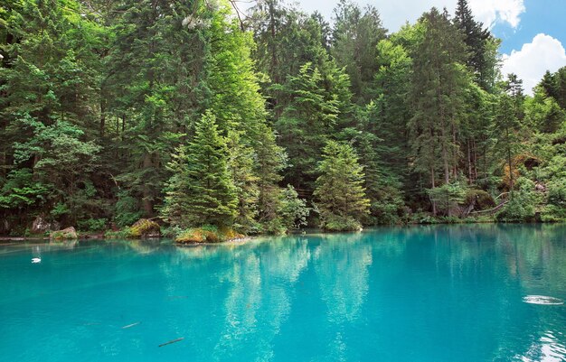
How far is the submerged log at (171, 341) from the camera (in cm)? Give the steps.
Edge pixels: (158, 346), (184, 337)
True span ≈ 37.7 cm
Span in the image = sqrt((184 - 158)^2 + (346 - 337)^2) = 28 px
Focal length ≈ 370 px
Distance = focal length * true span / span in the image = 370 * 37.7 / 28 = 498.2 cm
